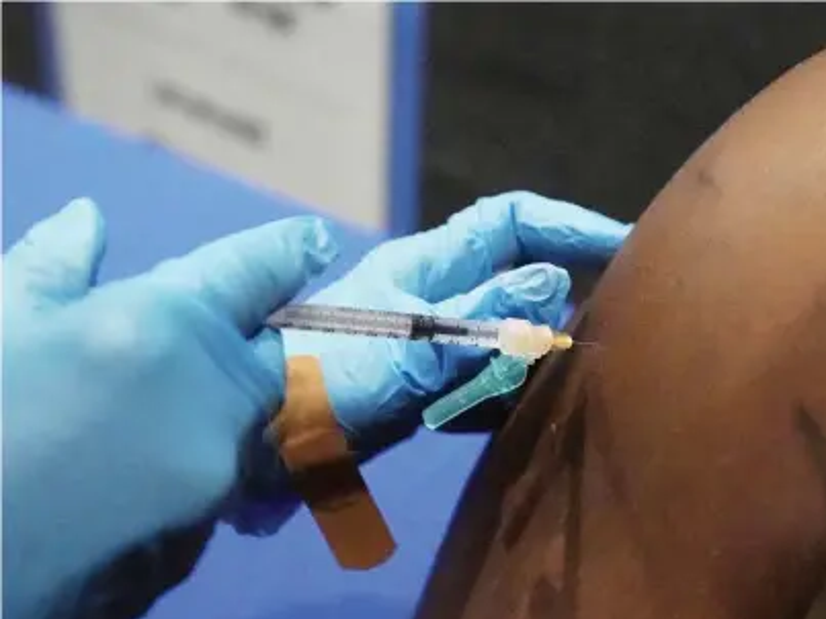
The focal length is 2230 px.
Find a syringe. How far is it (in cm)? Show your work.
Pixel: (427, 331)
Opposite edges: (275, 314), (570, 343)
Apparent size = √((570 - 275)² + (343 - 314)²) = 296 px
Real size ≈ 8.9 cm
Depth = focal length × real size / apparent size = 2230 × 8.9 / 296 = 67.1 cm
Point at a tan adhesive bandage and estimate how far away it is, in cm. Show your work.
Pixel: (328, 470)
Opposite edges: (285, 363), (369, 568)
Apparent size = √((369 - 285)² + (568 - 363)²) = 222 px
Real size ≈ 6.7 cm
Depth = focal length × real size / apparent size = 2230 × 6.7 / 222 = 67.3 cm
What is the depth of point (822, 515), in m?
0.606
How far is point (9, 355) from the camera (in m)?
0.616
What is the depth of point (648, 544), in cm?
62.2
